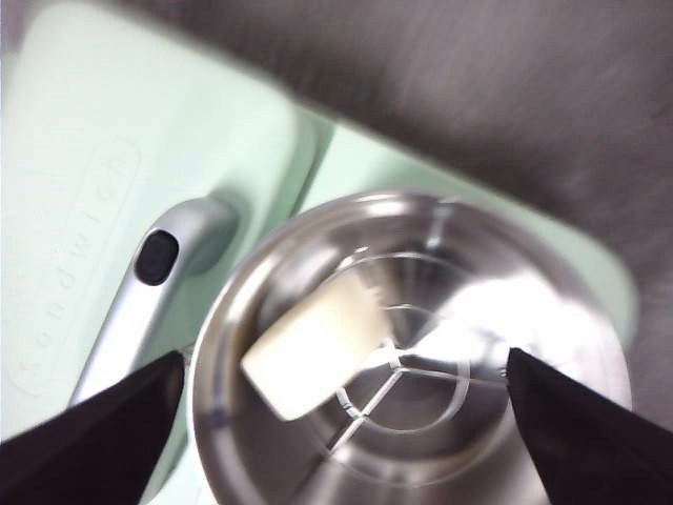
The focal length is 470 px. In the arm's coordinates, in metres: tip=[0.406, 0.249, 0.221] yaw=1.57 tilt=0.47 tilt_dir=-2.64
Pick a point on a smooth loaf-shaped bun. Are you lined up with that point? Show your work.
Smooth loaf-shaped bun: at (312, 345)
Going straight down, the gripper lands at: (387, 329)
Offset right in the image ≈ -0.027 m
Offset up in the image ≈ -0.005 m
Image right, in the arm's axes = (cos(yaw), sin(yaw)) = (cos(1.57), sin(1.57)) = (0.001, 1.000)
Image up, in the arm's axes = (-sin(yaw), cos(yaw)) = (-1.000, 0.001)
Move = offset right * image right + offset up * image up = -0.027 * (0.001, 1.000) + (-0.005) * (-1.000, 0.001) = (0.005, -0.027) m
New position = tip + move = (0.406, 0.249) + (0.005, -0.027) = (0.411, 0.222) m
Length of the move = sqrt(0.005^2 + (-0.027)^2) = 0.027 m
Lined up (within 0.02 m)? 0.027 >= 0.02, so no
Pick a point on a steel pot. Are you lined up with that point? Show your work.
Steel pot: at (568, 317)
Going straight down, the gripper lands at: (387, 329)
Offset right in the image ≈ 0.062 m
Offset up in the image ≈ 0.010 m
Image right, in the arm's axes = (cos(yaw), sin(yaw)) = (cos(1.57), sin(1.57)) = (0.001, 1.000)
Image up, in the arm's axes = (-sin(yaw), cos(yaw)) = (-1.000, 0.001)
Move = offset right * image right + offset up * image up = 0.062 * (0.001, 1.000) + 0.010 * (-1.000, 0.001) = (-0.010, 0.062) m
New position = tip + move = (0.406, 0.249) + (-0.010, 0.062) = (0.396, 0.311) m
Length of the move = sqrt((-0.010)^2 + 0.062^2) = 0.063 m
Lined up (within 0.02 m)? 0.063 >= 0.02, so no
